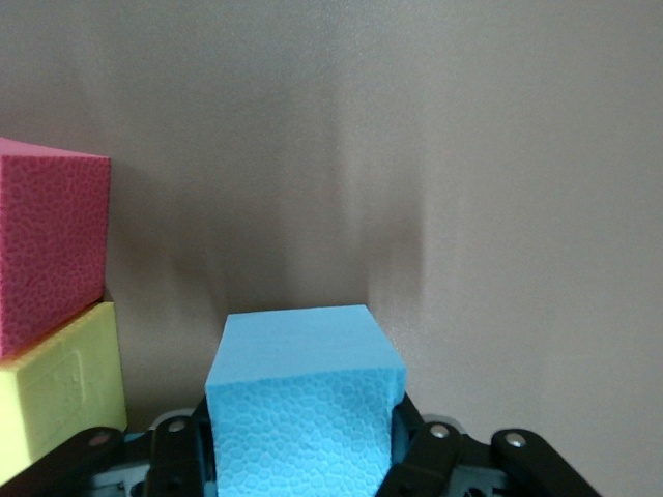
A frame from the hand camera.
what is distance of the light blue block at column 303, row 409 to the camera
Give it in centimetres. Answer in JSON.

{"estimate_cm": 11.9}

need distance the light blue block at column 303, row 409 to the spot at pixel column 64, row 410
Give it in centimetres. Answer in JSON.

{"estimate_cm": 8.9}

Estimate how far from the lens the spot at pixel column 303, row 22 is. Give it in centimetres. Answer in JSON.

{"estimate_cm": 15.5}

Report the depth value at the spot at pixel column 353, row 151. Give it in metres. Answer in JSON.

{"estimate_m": 0.167}

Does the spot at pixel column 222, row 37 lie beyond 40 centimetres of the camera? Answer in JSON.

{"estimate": false}

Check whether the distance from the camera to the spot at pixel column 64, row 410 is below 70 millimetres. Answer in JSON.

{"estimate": false}

